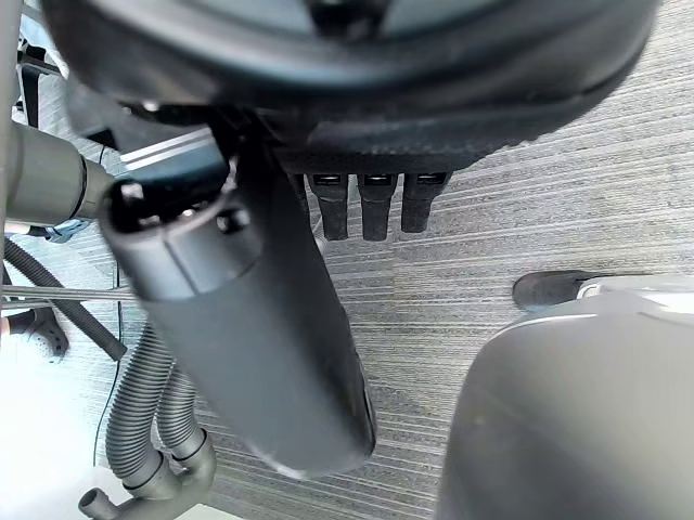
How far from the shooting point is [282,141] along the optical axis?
0.220 ft

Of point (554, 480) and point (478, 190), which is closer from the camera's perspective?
point (554, 480)

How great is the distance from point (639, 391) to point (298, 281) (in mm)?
132

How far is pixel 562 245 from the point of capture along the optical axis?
547mm

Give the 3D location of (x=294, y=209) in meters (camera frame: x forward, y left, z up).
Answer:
(0.065, 0.012, 0.011)

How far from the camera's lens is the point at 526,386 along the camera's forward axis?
0.119 metres

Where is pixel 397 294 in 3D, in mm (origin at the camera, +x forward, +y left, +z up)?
(648, -89, -57)

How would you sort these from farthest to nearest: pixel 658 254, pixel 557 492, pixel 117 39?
pixel 658 254
pixel 557 492
pixel 117 39

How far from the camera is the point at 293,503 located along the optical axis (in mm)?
734

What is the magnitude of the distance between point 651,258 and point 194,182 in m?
0.654

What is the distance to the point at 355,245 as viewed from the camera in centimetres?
68.6

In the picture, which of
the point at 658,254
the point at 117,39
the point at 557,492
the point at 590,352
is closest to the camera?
the point at 117,39

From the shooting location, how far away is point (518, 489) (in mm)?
94

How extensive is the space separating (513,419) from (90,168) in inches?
14.42

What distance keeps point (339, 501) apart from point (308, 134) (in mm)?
818

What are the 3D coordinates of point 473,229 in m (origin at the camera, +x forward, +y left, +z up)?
(0.606, -0.224, 0.067)

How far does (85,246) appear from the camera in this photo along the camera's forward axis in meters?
1.032

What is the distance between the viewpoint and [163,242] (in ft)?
0.155

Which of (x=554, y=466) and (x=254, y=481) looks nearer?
(x=554, y=466)

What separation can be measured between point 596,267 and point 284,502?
79.6 centimetres

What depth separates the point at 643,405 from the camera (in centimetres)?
11.1

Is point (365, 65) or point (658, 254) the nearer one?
point (365, 65)

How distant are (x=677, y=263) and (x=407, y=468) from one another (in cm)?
57.3
